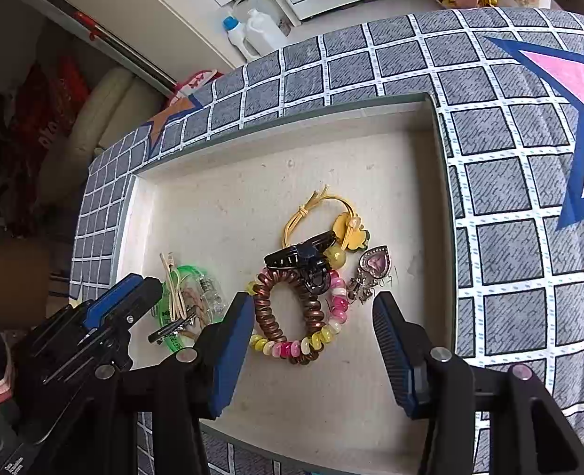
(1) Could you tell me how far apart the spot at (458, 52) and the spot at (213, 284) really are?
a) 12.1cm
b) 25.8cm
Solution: b)
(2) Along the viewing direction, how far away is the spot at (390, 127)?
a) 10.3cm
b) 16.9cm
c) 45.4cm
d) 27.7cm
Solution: b)
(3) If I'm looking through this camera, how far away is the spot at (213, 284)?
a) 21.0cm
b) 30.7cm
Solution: a)
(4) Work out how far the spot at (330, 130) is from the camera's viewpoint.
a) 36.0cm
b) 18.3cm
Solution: b)
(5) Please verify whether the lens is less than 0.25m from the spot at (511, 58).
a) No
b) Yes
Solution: b)
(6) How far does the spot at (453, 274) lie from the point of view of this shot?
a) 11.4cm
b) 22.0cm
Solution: a)
